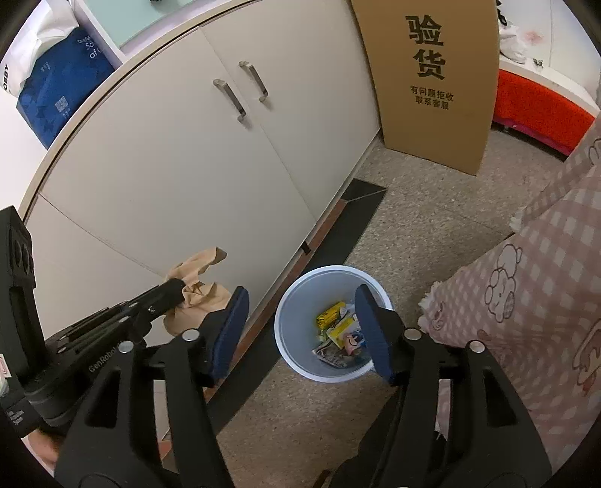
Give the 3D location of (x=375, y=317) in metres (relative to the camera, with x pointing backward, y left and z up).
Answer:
(-0.088, -0.030, -0.035)

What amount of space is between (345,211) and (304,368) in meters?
0.593

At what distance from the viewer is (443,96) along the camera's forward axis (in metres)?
0.556

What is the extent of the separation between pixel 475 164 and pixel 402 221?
0.393m

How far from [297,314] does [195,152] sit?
0.428 meters

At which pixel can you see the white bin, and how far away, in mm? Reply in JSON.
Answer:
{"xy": [296, 300], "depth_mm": 524}

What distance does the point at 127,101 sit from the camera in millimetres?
235

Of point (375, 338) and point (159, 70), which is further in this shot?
point (159, 70)

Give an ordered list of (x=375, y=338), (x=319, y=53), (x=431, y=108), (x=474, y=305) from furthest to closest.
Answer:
(x=431, y=108) > (x=319, y=53) > (x=474, y=305) > (x=375, y=338)

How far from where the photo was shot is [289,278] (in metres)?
0.784

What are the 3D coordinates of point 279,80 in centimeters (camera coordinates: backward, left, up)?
(-43.8, 5.0, 33.7)

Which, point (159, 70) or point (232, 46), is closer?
point (159, 70)

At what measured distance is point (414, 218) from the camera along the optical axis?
0.744 meters

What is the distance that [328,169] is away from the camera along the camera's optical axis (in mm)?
728

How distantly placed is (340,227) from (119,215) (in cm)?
69.8

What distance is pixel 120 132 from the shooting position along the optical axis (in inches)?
9.81

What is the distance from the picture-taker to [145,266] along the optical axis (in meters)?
0.369

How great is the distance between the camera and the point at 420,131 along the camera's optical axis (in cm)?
74.7
